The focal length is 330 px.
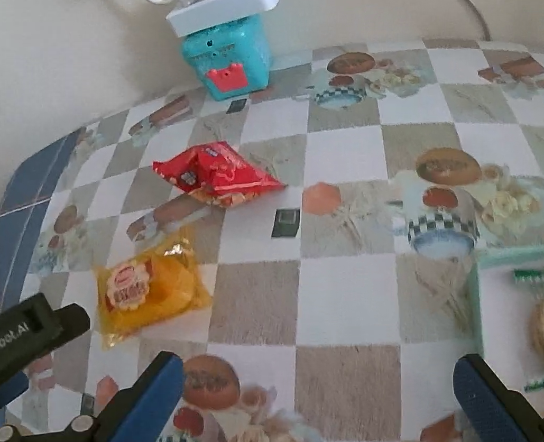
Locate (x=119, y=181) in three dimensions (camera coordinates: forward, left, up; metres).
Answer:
(0.353, 0.181, 0.050)

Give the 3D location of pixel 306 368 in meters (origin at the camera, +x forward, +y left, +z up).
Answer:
(0.186, -0.020, -0.091)

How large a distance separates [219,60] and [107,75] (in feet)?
0.729

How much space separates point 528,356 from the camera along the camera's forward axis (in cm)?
13.6

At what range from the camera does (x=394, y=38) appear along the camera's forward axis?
1.060 ft

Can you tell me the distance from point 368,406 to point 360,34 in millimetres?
379

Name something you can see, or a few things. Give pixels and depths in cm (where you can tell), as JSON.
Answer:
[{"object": "red snack bag", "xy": [214, 175], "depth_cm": 21.0}, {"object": "clear tray", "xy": [480, 288]}]

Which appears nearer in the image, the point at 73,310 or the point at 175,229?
the point at 73,310

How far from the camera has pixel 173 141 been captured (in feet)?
1.152

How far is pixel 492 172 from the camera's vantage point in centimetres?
20.8

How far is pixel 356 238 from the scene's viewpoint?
0.718 ft

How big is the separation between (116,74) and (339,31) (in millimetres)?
311

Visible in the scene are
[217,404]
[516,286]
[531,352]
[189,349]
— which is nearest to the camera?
[531,352]

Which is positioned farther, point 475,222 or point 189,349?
point 189,349

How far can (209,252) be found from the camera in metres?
0.255

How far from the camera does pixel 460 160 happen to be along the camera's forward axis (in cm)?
22.2

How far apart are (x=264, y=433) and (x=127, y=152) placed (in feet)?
1.144

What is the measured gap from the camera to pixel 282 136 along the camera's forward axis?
0.294 m
